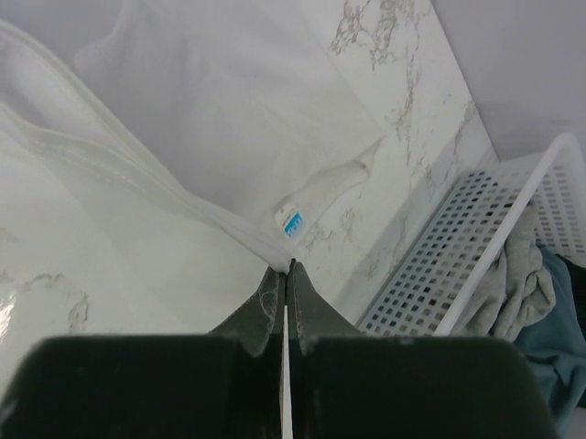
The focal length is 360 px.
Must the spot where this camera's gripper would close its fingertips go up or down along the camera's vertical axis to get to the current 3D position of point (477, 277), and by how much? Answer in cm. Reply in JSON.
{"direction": "down", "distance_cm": 2.5}

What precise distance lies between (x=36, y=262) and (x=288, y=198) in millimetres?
184

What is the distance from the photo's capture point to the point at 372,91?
1.114 feet

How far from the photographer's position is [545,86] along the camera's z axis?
0.359 m

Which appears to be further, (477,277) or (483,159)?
(483,159)

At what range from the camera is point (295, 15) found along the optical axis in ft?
0.938

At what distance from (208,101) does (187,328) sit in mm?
171

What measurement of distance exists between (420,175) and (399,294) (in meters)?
0.134

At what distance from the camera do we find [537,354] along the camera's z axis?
0.335 m

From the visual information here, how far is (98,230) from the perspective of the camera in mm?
233

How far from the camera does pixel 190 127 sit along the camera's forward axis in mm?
254

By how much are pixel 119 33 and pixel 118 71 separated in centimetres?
2.4

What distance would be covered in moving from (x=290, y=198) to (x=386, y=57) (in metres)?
0.171

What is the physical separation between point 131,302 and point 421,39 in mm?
364

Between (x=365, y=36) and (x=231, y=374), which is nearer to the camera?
(x=231, y=374)

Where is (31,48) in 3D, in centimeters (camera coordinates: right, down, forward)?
(-14.8, -9.9, 20.2)

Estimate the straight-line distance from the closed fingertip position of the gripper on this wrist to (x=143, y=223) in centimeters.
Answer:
14.1

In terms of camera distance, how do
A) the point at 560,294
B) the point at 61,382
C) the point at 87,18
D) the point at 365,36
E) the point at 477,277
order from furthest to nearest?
1. the point at 560,294
2. the point at 365,36
3. the point at 477,277
4. the point at 87,18
5. the point at 61,382

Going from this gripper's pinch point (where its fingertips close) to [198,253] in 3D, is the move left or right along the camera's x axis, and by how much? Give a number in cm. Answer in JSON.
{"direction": "left", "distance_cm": 6.8}

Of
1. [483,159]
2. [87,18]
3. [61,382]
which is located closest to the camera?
[61,382]

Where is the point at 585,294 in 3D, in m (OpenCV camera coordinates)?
(0.328, 0.082, 0.395)

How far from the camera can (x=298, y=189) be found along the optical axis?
1.018ft

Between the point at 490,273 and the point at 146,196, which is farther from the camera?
the point at 490,273

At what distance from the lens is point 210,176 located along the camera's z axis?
0.266 meters

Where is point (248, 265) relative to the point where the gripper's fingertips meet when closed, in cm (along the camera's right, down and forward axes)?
(-3.3, 1.6, 14.5)

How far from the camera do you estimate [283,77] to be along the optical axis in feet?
0.946

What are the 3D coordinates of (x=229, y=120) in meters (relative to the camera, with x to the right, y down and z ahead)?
(-0.047, -0.075, 0.269)
